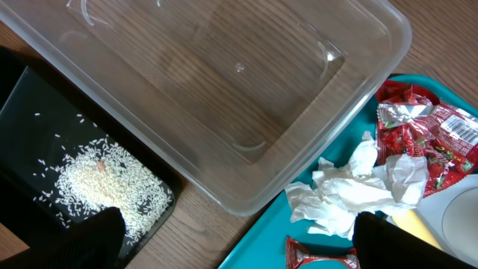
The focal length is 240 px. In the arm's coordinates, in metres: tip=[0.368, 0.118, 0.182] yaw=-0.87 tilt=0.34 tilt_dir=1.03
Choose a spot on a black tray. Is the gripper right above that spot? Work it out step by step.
Black tray: pixel (30, 144)
Spot straight below the gripper: (257, 142)
Gap right in the picture ≈ -0.296 m
Gap up in the picture ≈ -0.010 m
Picture right, in the arm's axes = (cos(yaw), sin(yaw)) = (cos(-0.87), sin(-0.87)) = (0.645, -0.764)
Picture up, in the arm's axes = (-sin(yaw), cos(yaw)) = (0.764, 0.645)
Move = gap right × picture right + gap up × picture up = -0.296 × (0.645, -0.764) + (-0.010) × (0.764, 0.645) = (-0.199, 0.220) m
Goal = tip + move = (0.368, 0.118) + (-0.199, 0.220) = (0.169, 0.338) m
Distance to move = √((-0.199)² + 0.220²) = 0.297 m
Lined up (within 0.02 m)? 0.297 ≥ 0.02, so no
